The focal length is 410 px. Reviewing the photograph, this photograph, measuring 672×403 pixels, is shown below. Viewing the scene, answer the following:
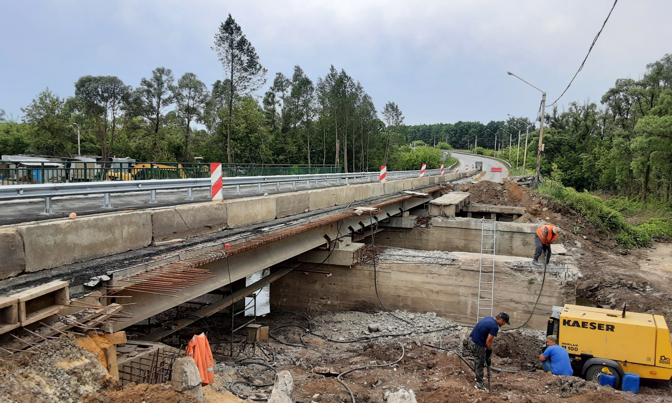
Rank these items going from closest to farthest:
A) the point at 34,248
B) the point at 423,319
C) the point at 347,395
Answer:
the point at 34,248 < the point at 347,395 < the point at 423,319

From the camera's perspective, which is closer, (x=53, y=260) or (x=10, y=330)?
(x=10, y=330)

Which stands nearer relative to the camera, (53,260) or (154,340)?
(53,260)

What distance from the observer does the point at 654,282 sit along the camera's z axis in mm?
16609

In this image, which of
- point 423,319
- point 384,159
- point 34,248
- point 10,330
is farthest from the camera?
point 384,159

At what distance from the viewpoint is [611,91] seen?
49.7 metres

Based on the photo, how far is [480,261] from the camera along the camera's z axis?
48.6 ft

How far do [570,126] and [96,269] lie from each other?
222 ft

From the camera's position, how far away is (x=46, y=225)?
5762mm

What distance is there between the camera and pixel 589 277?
54.2ft

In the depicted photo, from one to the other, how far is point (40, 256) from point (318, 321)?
9.76 metres

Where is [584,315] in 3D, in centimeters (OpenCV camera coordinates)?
(588, 269, 968)

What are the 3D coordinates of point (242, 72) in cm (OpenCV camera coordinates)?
(-798, -1101, 3512)

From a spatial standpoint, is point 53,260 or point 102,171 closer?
point 53,260

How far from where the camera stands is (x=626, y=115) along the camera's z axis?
4997 cm

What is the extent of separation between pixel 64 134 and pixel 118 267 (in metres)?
51.2

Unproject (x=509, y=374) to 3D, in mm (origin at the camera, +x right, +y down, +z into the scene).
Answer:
(3927, 3915, 9297)

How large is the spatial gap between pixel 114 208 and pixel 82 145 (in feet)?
183

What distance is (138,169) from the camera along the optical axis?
14.3 meters

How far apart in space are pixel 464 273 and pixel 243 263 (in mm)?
8744

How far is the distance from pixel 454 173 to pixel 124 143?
42150 mm

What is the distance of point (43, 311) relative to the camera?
4402 millimetres

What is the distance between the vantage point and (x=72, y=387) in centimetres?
410
